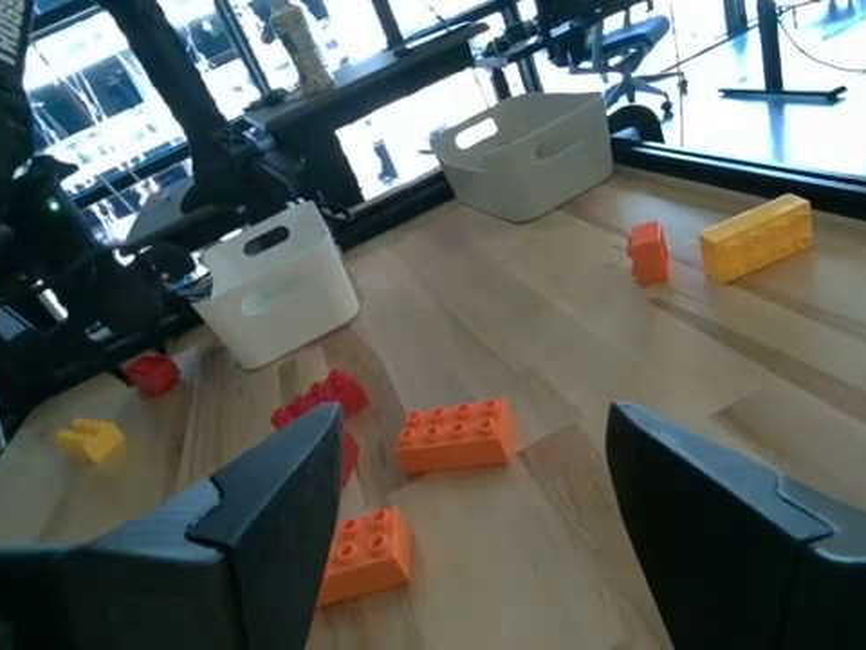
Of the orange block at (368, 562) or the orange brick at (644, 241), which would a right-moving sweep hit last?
The orange brick
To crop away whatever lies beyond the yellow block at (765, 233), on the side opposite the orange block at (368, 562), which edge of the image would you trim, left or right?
Right
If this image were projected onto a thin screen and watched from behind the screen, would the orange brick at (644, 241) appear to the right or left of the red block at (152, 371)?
Left
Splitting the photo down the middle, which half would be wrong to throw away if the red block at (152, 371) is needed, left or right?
Left
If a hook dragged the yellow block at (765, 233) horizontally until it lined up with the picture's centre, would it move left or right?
Left
